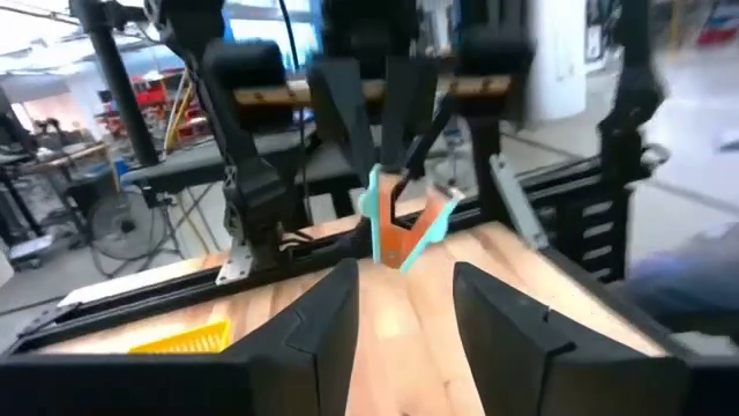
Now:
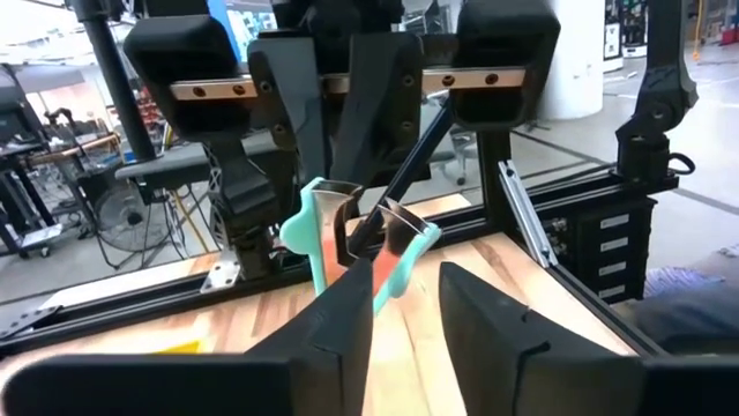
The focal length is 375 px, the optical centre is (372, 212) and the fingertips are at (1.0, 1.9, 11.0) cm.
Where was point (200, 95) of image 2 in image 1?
[260, 100]
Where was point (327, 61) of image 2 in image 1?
[365, 74]
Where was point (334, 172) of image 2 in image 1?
[384, 160]
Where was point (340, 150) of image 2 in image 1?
[384, 144]
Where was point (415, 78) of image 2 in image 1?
[431, 88]
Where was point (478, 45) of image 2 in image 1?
[474, 61]
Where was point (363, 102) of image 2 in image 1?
[396, 108]
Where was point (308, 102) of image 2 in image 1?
[357, 108]
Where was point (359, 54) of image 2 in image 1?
[392, 71]
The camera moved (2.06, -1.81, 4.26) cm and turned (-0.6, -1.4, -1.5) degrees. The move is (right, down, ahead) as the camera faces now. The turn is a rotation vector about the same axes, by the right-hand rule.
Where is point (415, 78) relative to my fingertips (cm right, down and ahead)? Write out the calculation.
Same point in image 1: (431, 88)
Lens distortion: small
Corrected for the turn = (431, 88) rotated by (0.6, 1.4, 1.5) degrees = (444, 85)
Disparity in x = 444 - 415 = 29 px
Pixels from centre = 444 - 372 = 72 px
Depth = (focal length × move right - pixels from centre × move ahead) / disparity = (375 × 2.06 - 72 × 4.26) / 29 = (772.5 - 306.72) / 29 = 465.78 / 29 = 16.1 cm
Right of the camera = (x - centre x) × depth / focal length = (415 - 372) × 16.1 / 375 = 1.8 cm
Down from the camera = (y - centre y) × depth / focal length = (78 - 212) × 16.1 / 375 = -5.8 cm
Offset = (right, down, depth) - fingertips = (1.8, -5.8, 16.1) - (1.0, 1.9, 11.0) = (0.8, -7.7, 5.1) cm
Between the fingers? no
